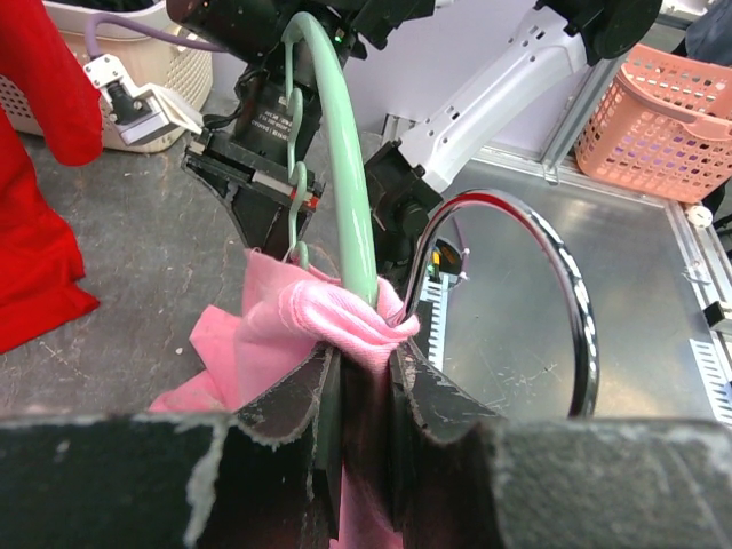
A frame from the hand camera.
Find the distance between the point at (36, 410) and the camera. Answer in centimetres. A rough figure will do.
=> It's about 40 cm away.
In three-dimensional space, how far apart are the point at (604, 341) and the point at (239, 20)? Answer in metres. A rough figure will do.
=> The distance is about 0.54 m.
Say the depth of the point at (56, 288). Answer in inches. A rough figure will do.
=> The depth is 18 in.
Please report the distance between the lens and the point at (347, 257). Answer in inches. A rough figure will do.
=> The point at (347, 257) sits about 5 in away.
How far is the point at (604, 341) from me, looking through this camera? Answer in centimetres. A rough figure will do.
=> I'd say 57 cm.
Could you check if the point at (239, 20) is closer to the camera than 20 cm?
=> no
